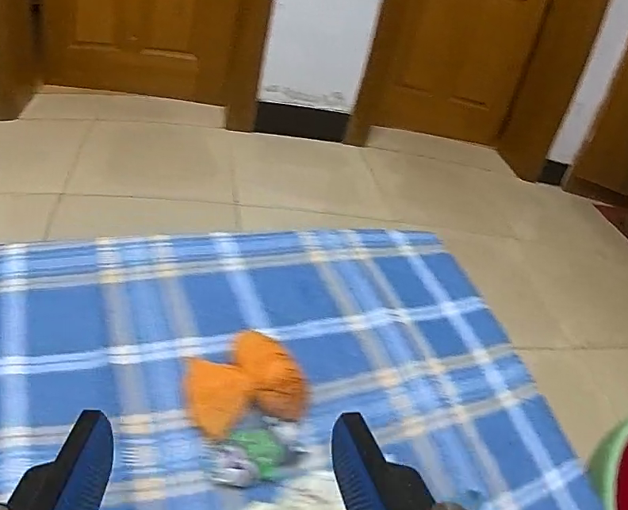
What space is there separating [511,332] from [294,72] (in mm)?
1113

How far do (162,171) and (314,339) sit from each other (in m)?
1.253

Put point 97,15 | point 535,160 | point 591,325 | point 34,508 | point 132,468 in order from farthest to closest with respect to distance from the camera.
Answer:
point 535,160 → point 97,15 → point 591,325 → point 132,468 → point 34,508

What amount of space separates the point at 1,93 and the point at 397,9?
1451 mm

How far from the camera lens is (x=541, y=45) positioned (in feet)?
6.364

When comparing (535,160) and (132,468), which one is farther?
(535,160)

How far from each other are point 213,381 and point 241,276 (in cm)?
10.4

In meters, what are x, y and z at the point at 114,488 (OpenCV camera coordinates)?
(-0.092, 0.111, 0.199)

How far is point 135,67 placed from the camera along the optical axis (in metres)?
1.760

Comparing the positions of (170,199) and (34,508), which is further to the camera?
(170,199)

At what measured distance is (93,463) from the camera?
90 mm

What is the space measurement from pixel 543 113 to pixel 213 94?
4.774 feet

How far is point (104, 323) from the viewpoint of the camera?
27.3 cm

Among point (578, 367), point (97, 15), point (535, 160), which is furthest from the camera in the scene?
point (535, 160)

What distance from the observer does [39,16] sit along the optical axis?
1.575m

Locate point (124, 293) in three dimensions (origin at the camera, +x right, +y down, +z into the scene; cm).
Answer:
(-12.1, 2.4, 29.6)

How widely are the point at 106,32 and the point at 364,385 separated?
1.871 metres

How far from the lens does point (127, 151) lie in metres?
1.476

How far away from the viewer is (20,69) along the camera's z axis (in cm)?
150.5

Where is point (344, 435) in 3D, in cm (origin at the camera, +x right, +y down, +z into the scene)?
(0.8, 4.2, 11.0)

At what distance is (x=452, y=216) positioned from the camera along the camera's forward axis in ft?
5.415

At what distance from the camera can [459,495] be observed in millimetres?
243

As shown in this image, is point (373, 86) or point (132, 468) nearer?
point (132, 468)
